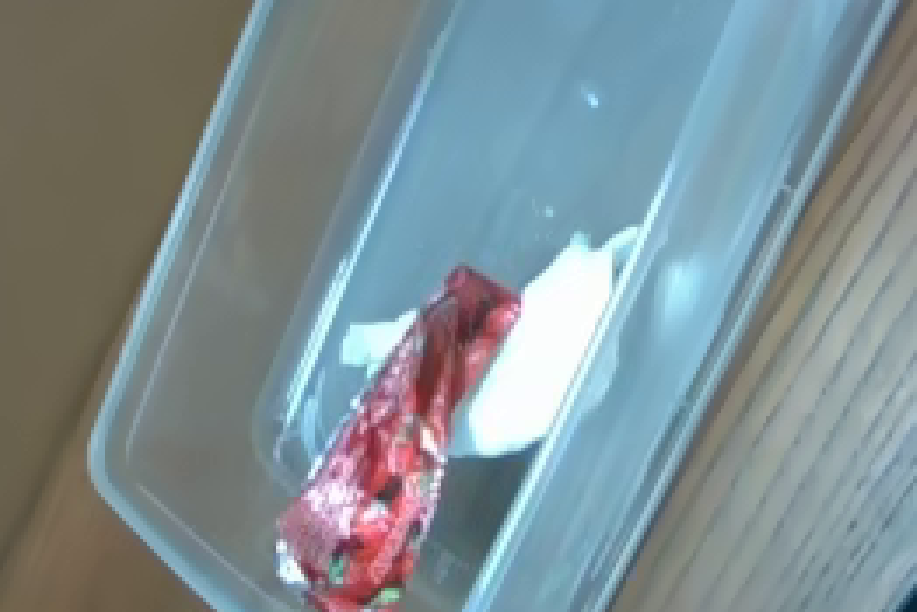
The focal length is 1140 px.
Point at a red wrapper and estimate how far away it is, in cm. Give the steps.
Position in the image: (386, 473)
Endpoints: (321, 610), (462, 267)
Size in the image = √((462 - 321)² + (610 - 267)²) = 371 px
Actual size ≈ 13.2 cm
Depth = focal length · actual size / size in the image = 1140 · 13.2 / 371 = 40.6 cm
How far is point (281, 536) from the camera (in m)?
0.42
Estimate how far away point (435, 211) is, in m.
0.49
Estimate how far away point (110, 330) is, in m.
0.61
